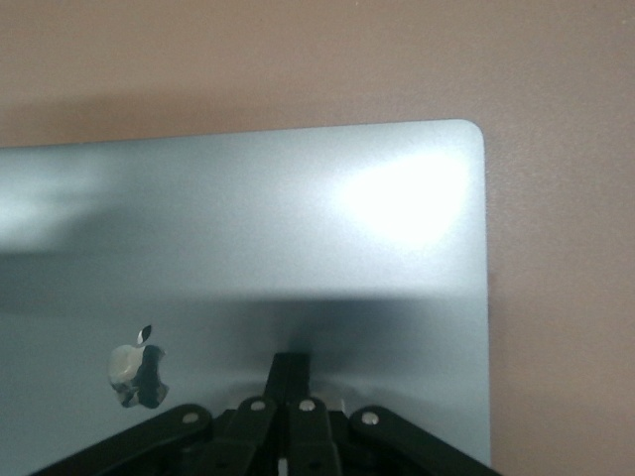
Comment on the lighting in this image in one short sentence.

Overhead light makes bright, washed-out glare on the silver surface.

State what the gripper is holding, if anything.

Nothing that can be seen.

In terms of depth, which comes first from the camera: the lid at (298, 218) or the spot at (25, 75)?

lid at (298, 218)

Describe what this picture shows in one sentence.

A closed silver laptop with a shiny Apple logo lies on a plain brown surface, with a black gripper reaching in from the bottom of the frame.

